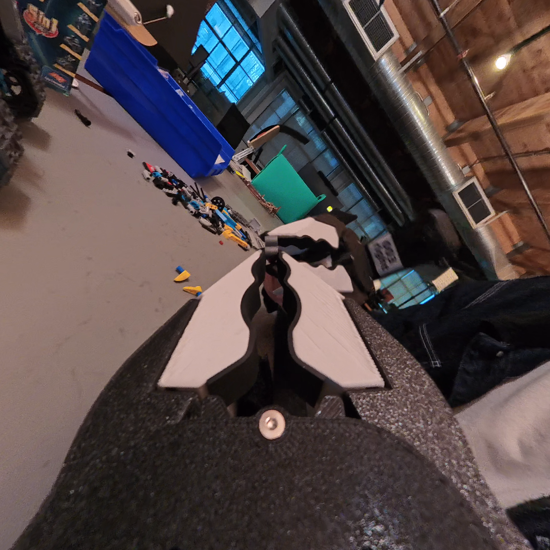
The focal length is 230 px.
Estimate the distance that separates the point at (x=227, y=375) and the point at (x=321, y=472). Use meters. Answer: 0.032 m
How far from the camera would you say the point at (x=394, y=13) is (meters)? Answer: 3.051 m
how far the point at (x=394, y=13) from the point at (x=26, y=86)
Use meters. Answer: 4.714 m
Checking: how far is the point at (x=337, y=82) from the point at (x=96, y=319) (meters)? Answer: 5.771 m
